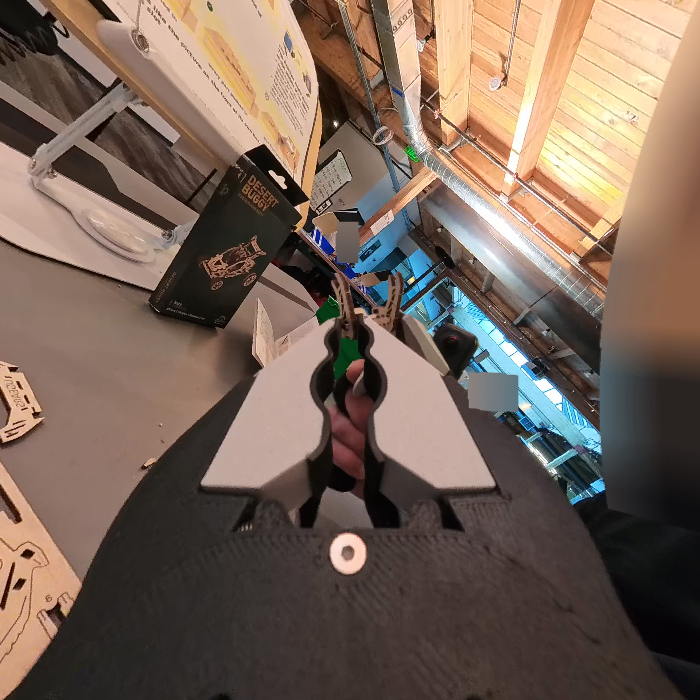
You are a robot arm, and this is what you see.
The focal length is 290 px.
> The slim wooden strut near (344, 299) closer than the dark kit box near (223, 250)?
yes
> Depth-wise, which is further back, the grey table near (94, 360) or the white magnifier lamp near (109, 231)?
the white magnifier lamp
> So how far away from us is the spot at pixel (384, 5) in this picture?
2741mm
> Would you say the tilted instruction board near (242, 64) is behind the spot at pixel (144, 435), depth-wise, from the camera's view?
yes
> Estimate how far from the lens the spot at pixel (410, 26) is.
2971mm
